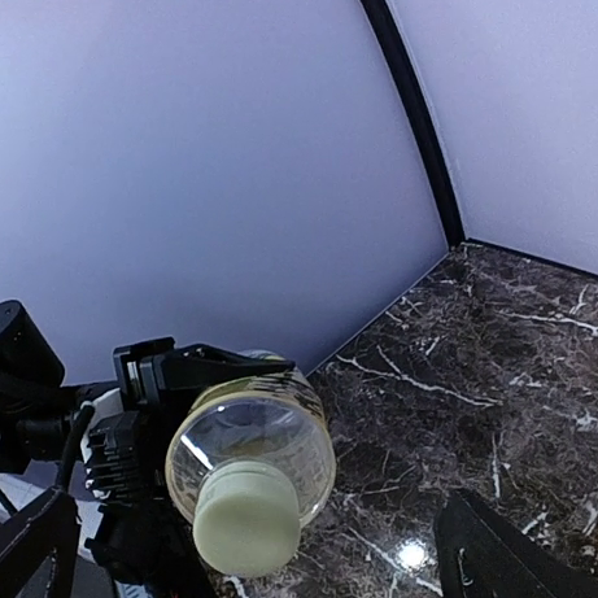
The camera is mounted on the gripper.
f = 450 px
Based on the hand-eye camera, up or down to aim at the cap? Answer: down
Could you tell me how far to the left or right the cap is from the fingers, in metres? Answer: 0.003 to the left
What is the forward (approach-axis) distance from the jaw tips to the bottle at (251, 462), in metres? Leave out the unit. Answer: 0.028
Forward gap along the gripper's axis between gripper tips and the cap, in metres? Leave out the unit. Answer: 0.008
